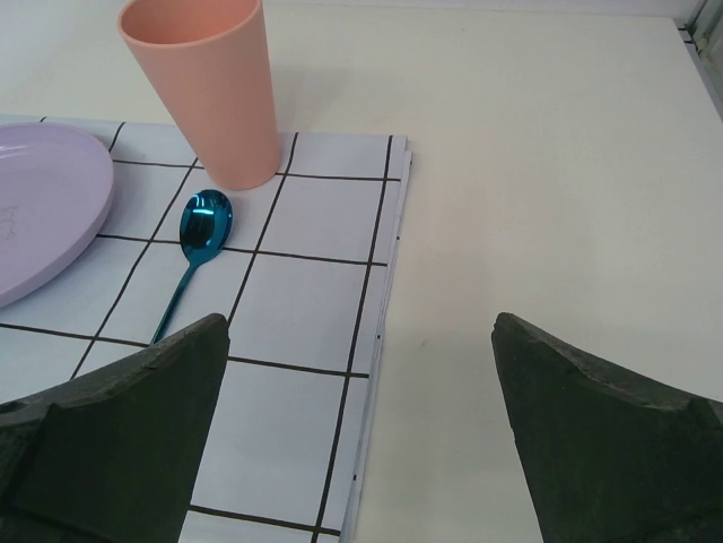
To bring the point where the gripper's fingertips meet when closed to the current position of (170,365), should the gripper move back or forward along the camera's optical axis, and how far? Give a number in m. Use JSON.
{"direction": "back", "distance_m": 0.046}

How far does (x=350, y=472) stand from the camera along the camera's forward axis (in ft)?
0.753

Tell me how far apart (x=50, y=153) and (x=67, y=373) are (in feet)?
0.709

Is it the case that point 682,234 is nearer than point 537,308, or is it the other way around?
point 537,308

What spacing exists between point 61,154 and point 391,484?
376 mm

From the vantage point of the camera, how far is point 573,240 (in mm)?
314

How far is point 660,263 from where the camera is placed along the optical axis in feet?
0.984

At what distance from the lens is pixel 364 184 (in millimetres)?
354

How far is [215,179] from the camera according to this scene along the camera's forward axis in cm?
35.3

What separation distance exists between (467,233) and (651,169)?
17.1cm

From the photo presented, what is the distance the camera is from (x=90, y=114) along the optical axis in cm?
43.1

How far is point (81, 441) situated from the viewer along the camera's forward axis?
0.234ft

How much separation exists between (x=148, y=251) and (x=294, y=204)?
113mm

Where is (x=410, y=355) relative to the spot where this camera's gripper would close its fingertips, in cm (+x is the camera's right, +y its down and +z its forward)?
(2.9, 3.4, 11.8)

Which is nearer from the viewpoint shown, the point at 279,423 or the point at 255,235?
the point at 279,423

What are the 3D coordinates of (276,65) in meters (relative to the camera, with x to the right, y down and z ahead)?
(-0.095, -0.221, 0.469)

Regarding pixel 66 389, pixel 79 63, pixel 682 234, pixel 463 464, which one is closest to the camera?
pixel 66 389

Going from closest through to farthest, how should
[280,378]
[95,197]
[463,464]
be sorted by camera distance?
[463,464] < [280,378] < [95,197]

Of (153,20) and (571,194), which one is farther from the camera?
(571,194)

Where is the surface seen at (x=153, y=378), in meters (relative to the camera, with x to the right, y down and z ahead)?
(-0.046, 0.023, 0.095)

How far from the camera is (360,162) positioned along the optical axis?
1.208ft

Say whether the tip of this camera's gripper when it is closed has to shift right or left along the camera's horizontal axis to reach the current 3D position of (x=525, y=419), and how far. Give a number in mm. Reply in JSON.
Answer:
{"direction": "right", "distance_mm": 46}

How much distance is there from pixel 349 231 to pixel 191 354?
0.219 metres

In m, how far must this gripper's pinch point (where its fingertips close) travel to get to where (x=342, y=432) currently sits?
0.117

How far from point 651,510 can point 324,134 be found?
1.205 ft

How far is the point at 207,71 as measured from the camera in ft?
0.855

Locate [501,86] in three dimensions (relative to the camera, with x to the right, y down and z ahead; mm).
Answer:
(134, -182, 431)
